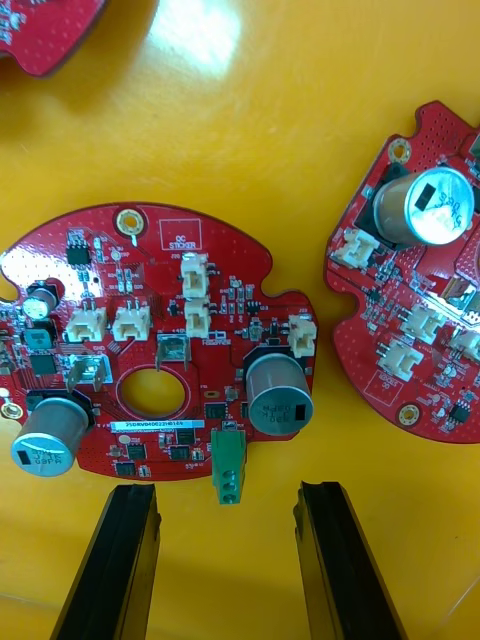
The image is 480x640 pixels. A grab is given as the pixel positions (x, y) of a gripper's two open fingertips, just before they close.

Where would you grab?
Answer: [[172, 356], [372, 386]]

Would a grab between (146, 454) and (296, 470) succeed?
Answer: Yes

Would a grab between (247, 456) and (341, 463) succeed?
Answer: No

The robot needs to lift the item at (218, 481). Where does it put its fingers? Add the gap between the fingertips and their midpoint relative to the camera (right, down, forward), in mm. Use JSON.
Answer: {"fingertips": [[176, 456], [277, 459]], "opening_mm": 31, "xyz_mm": [-1, 46, 122]}

